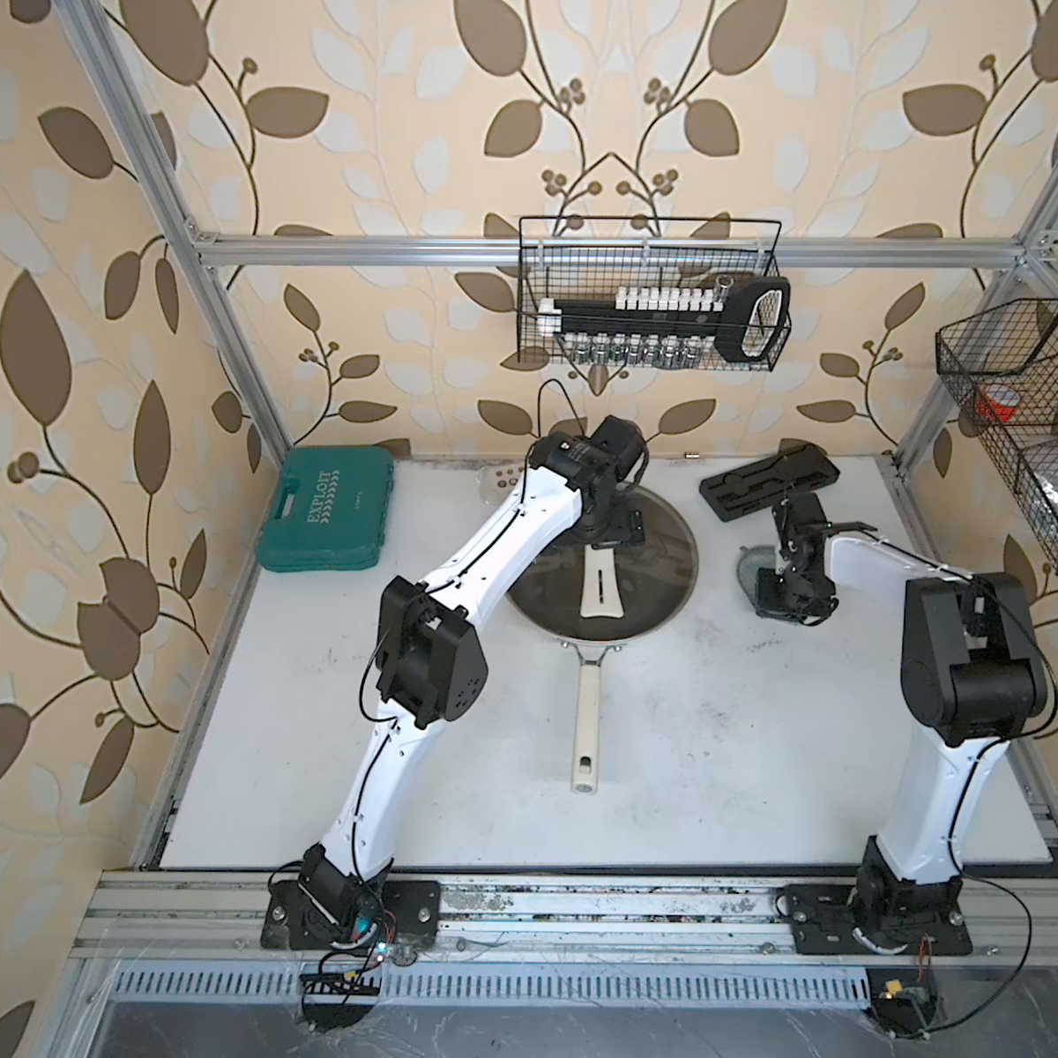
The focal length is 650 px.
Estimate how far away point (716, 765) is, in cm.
87.2
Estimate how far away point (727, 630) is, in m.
0.998
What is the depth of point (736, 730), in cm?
90.3
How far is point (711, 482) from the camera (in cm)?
115.3
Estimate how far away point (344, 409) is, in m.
1.190
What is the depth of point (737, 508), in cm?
112.9
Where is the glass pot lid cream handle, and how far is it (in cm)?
(591, 596), 87.1 cm
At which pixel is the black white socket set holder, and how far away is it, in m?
(641, 327), 0.872 m
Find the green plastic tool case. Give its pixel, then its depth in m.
(334, 504), 1.092 m
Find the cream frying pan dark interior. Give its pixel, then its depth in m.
(592, 637), 0.876 m
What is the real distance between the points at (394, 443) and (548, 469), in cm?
68.1
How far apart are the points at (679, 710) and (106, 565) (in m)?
0.761
